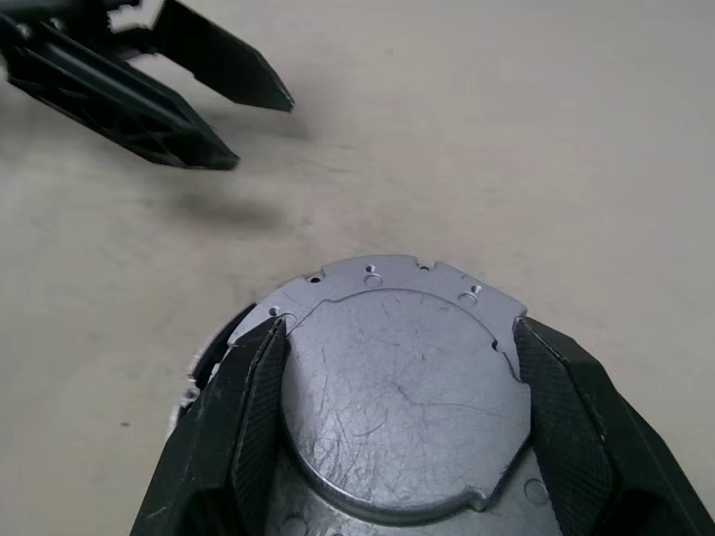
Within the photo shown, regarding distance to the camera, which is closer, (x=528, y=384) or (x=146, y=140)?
(x=528, y=384)

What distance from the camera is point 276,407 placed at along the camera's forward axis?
0.09 m

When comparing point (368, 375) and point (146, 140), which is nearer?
point (368, 375)

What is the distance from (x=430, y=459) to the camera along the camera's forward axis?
84 millimetres

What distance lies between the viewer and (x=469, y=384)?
0.311 ft

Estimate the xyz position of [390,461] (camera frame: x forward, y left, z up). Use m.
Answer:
(0.084, -0.007, -0.037)

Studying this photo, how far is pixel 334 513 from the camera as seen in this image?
80 mm

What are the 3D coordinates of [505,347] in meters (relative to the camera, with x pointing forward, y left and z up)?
(0.101, -0.034, -0.019)

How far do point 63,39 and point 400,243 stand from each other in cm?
13.7

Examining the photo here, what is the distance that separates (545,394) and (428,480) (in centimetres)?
2.8

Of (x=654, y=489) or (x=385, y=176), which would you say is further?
(x=385, y=176)

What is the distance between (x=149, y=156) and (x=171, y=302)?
53mm

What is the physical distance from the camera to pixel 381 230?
19.2 cm

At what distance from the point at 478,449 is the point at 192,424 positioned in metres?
0.05

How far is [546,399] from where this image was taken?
0.09 meters

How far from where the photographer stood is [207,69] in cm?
21.1

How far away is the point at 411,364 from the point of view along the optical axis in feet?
0.32
